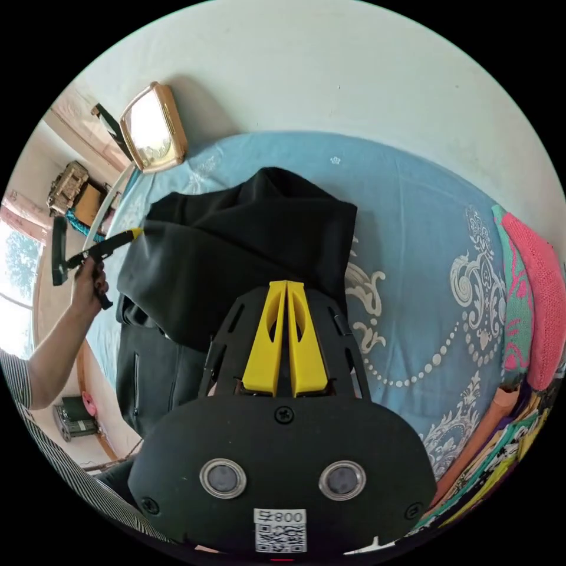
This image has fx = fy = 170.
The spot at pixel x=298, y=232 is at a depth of 0.315 meters.
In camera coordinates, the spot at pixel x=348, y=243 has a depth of 0.314 meters.
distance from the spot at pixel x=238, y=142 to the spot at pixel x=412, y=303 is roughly 0.834 meters
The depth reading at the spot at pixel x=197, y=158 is 0.571 meters.
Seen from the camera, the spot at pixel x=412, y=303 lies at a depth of 0.294 meters.
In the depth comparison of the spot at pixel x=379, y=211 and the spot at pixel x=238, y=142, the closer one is the spot at pixel x=379, y=211.
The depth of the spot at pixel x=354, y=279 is 0.335 meters.
